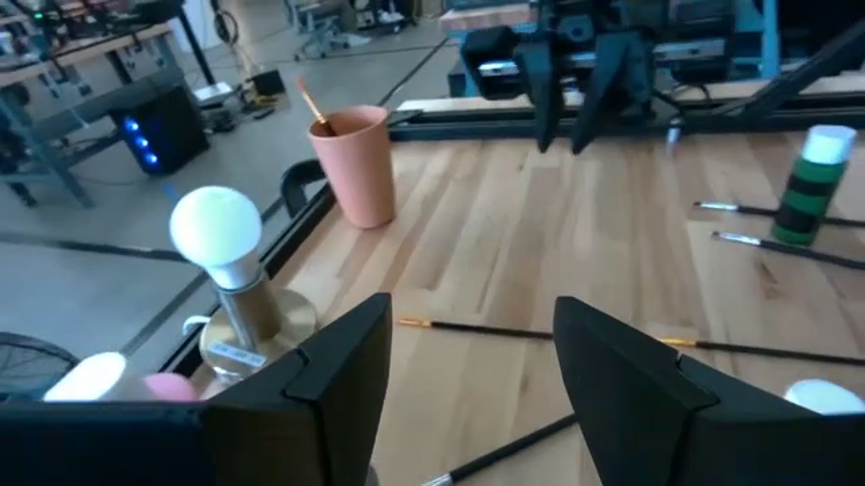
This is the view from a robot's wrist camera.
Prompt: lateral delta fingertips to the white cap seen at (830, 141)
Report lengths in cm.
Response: 29.1 cm right

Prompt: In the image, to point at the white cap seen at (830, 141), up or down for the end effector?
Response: Up

